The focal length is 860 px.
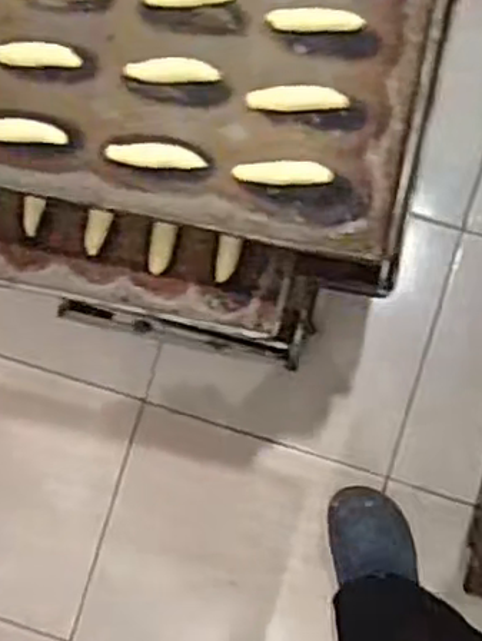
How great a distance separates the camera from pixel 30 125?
2.354 ft

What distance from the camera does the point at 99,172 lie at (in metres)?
0.716

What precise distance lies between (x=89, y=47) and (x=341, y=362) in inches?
29.20

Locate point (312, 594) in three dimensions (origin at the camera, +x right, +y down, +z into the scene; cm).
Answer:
(11.0, 42.1, 130.6)

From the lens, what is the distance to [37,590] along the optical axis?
4.579 feet

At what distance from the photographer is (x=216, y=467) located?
1357 millimetres

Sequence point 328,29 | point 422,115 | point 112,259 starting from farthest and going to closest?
1. point 112,259
2. point 328,29
3. point 422,115

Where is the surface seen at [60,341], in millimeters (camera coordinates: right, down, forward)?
(-291, 34, 1387)

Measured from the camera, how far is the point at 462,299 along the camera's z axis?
1.318 meters

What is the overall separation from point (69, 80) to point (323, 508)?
0.815 metres

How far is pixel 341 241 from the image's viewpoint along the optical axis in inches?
26.78

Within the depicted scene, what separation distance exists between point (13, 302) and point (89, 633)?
1.791 feet

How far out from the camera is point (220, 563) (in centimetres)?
135.2

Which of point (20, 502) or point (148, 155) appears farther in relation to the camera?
point (20, 502)

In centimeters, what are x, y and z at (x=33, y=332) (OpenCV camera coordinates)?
(-33.6, 2.0, 139.0)

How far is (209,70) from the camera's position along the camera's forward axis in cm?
70.7

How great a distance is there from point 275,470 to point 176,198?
72.3 centimetres

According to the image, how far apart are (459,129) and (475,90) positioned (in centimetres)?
6.4

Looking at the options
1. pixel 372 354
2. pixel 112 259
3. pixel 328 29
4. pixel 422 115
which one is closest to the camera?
pixel 422 115

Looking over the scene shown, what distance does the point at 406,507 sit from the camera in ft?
4.289

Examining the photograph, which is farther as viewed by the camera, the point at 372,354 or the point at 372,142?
the point at 372,354

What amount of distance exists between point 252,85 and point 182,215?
120 mm

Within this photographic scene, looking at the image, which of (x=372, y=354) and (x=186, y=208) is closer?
(x=186, y=208)
